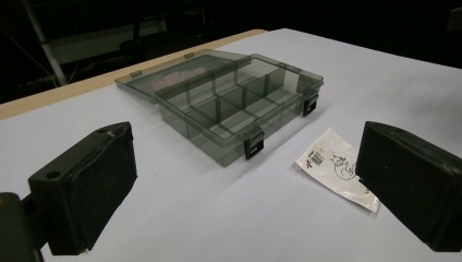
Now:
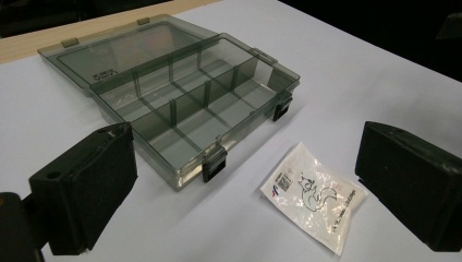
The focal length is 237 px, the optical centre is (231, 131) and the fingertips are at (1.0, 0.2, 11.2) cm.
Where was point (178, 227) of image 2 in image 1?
[226, 192]
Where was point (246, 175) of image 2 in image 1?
[282, 155]
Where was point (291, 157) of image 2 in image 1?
[321, 139]
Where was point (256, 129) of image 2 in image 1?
[288, 123]
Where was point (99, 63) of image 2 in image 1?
[159, 84]
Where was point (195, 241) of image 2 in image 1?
[242, 202]
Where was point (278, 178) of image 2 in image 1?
[311, 155]
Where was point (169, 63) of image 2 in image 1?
[212, 79]
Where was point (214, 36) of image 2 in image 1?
[247, 56]
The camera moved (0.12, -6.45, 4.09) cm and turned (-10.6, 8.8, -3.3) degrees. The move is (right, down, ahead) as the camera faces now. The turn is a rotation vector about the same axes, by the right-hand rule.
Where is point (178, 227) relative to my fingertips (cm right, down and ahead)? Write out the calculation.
Same point in image 1: (226, 192)
Lens distortion: small
Without the rotation = (226, 192) rotated by (10.6, -8.8, 3.3) degrees = (188, 146)
Shift in y = 146 − 227 = -81 px
Pixels from centre = 146 − 131 = 15 px
Depth = (focal length × move down − pixels from centre × move ahead) / shift = (237 × (-6.45) − 15 × 4.09) / (-81) = (-1528.65 − 61.35) / (-81) = -1590 / (-81) = 19.6 cm
Right of the camera = (x − centre x) × depth / focal length = (178 − 231) × 19.6 / 237 = -4.4 cm
Down from the camera = (y − centre y) × depth / focal length = (227 − 131) × 19.6 / 237 = 7.9 cm
Offset = (right, down, depth) − fingertips = (-4.4, 7.9, 19.6) − (1.0, 0.2, 11.2) = (-5.4, 7.7, 8.4) cm
Between the fingers? no
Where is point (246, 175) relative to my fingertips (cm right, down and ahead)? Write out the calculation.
Same point in image 1: (282, 155)
Lens distortion: small
Without the rotation = (282, 155) rotated by (10.6, -8.8, 3.3) degrees = (245, 113)
Shift in y = 113 − 175 = -62 px
Pixels from centre = 113 − 131 = -18 px
Depth = (focal length × move down − pixels from centre × move ahead) / shift = (237 × (-6.45) − (-18) × 4.09) / (-62) = (-1528.65 − (-73.62)) / (-62) = -1455.03 / (-62) = 23.5 cm
Right of the camera = (x − centre x) × depth / focal length = (246 − 231) × 23.5 / 237 = 1.5 cm
Down from the camera = (y − centre y) × depth / focal length = (175 − 131) × 23.5 / 237 = 4.4 cm
Offset = (right, down, depth) − fingertips = (1.5, 4.4, 23.5) − (1.0, 0.2, 11.2) = (0.5, 4.2, 12.3) cm
Between the fingers? no
